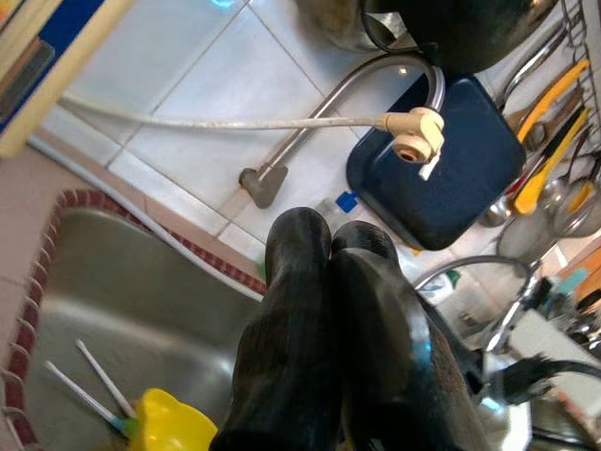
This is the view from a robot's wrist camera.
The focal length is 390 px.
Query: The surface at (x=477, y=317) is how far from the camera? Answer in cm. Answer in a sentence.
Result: Relative to the camera, the surface at (x=477, y=317) sits at a depth of 103.0 centimetres.
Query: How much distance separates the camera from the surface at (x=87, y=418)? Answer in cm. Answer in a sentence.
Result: Measured from the camera, the surface at (x=87, y=418) is 38.6 centimetres away.
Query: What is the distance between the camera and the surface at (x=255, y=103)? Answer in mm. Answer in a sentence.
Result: The depth of the surface at (x=255, y=103) is 524 millimetres.
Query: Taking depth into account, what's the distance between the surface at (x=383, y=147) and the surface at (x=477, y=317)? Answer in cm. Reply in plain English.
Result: Straight-line distance, the surface at (x=383, y=147) to the surface at (x=477, y=317): 66.7 centimetres.
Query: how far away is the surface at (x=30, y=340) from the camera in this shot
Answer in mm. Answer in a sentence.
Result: The distance from the camera to the surface at (x=30, y=340) is 226 millimetres.
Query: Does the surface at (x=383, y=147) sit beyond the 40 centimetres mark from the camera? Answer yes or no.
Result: yes
